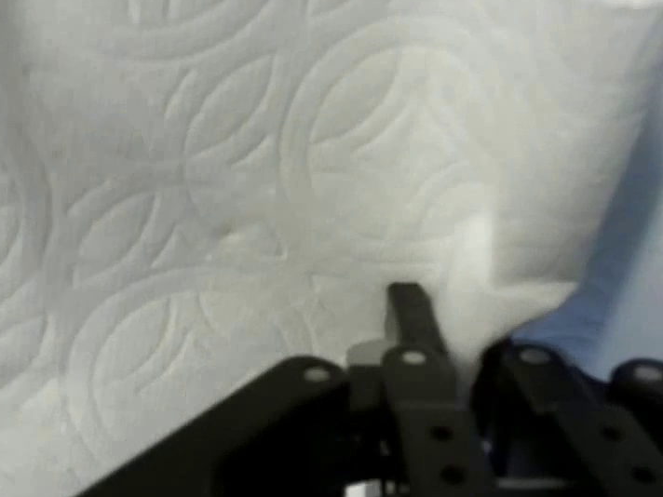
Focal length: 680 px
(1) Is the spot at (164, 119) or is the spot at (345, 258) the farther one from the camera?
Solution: spot at (345, 258)
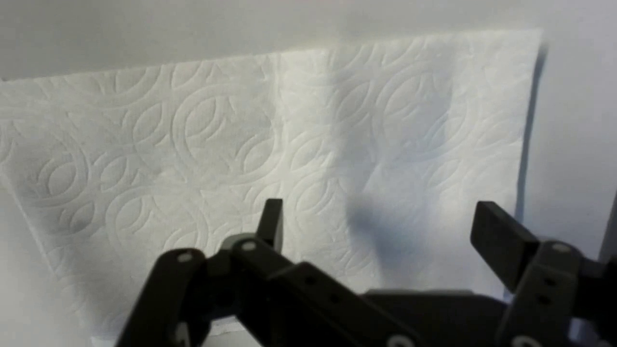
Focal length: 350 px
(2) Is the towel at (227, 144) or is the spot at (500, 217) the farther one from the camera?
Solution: towel at (227, 144)
